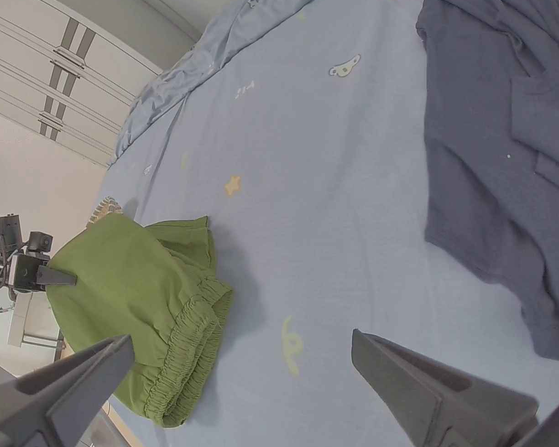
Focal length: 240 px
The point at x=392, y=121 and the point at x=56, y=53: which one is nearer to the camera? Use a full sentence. Between the point at x=392, y=121 and the point at x=56, y=53, the one more in the foreground is the point at x=392, y=121.
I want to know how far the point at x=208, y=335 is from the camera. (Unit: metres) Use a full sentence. The range from the camera to the point at x=208, y=335 is 0.223 meters.
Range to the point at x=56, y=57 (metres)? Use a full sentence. The depth at the point at x=56, y=57 is 0.878 meters.
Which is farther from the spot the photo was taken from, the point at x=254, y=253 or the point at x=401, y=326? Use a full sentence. Seen from the camera, of the point at x=254, y=253 and the point at x=401, y=326 the further one is the point at x=254, y=253.
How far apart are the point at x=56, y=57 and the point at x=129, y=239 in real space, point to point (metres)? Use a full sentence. The estimated distance from the point at x=129, y=239 to the point at x=56, y=57 is 1.724 meters.
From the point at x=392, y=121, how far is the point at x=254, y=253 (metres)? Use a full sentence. The distance of the point at x=392, y=121 from the point at x=254, y=253 is about 0.208 meters.
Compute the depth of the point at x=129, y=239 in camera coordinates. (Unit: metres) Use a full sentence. The point at x=129, y=239 appears at a camera distance of 0.255 meters.
